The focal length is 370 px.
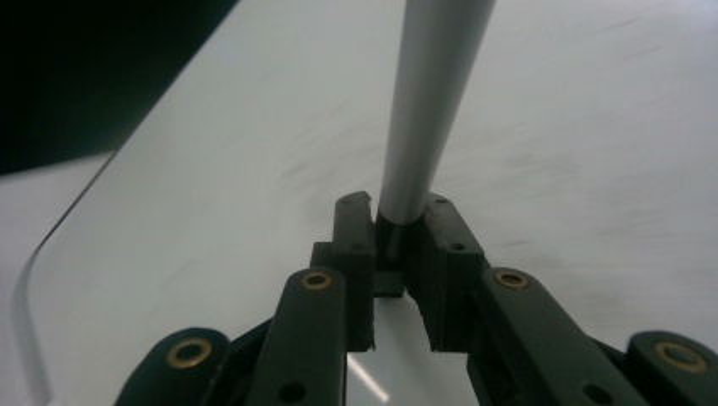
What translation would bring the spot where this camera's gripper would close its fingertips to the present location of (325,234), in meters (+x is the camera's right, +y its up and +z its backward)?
(-0.021, -0.005, -0.026)

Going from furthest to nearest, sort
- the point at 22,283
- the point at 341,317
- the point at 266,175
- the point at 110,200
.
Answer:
the point at 22,283
the point at 110,200
the point at 266,175
the point at 341,317

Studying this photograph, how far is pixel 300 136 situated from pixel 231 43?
10.7 centimetres

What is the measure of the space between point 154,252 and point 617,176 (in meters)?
0.190

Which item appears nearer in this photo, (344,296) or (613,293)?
(344,296)

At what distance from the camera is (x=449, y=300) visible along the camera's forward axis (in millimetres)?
73

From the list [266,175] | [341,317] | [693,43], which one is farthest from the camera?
[266,175]

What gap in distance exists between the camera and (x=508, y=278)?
0.070 metres

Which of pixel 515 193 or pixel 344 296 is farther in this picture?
pixel 515 193

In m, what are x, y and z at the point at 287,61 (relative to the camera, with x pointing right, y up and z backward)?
(-0.038, 0.075, -0.194)

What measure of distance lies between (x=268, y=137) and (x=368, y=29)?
71mm

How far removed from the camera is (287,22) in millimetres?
210

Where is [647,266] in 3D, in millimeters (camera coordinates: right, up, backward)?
(72, -16, -91)

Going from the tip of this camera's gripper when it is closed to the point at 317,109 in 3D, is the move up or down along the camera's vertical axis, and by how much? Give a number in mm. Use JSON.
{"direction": "up", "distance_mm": 49}

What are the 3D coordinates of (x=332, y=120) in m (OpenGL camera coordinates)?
(-0.011, 0.036, -0.161)

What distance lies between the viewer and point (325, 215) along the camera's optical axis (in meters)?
0.142

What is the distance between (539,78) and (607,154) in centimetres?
3.6

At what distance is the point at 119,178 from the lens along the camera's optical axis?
22.0 centimetres

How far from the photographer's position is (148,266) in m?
0.176

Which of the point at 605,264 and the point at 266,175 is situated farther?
the point at 266,175

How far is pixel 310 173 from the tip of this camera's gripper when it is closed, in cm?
5.4

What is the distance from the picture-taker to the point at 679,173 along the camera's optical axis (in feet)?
0.317

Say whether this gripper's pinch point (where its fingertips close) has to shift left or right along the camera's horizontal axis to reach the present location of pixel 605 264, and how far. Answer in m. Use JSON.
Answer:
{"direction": "right", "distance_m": 0.056}

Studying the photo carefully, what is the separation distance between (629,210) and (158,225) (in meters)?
0.194

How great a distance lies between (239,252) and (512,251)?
10.6 cm

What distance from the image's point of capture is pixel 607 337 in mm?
89

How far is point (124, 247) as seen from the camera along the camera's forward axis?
7.49 inches
